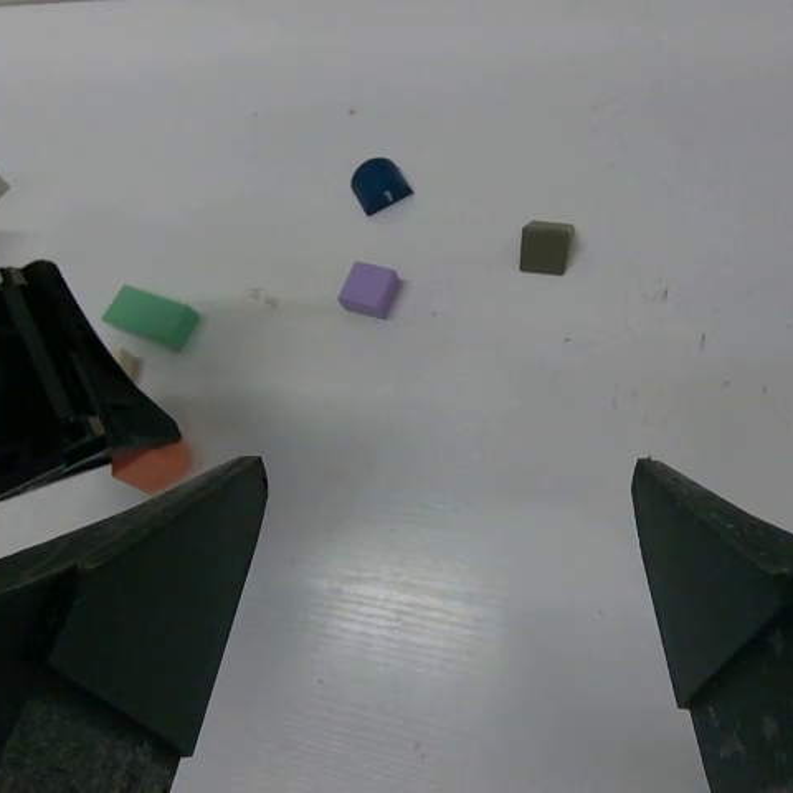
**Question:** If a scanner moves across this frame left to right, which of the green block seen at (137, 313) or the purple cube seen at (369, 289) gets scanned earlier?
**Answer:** The green block

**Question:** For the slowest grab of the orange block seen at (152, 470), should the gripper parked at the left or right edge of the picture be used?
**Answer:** Right

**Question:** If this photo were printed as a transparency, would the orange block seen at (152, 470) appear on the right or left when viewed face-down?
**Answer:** Right

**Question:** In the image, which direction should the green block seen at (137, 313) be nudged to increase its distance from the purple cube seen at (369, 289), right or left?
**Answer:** Left

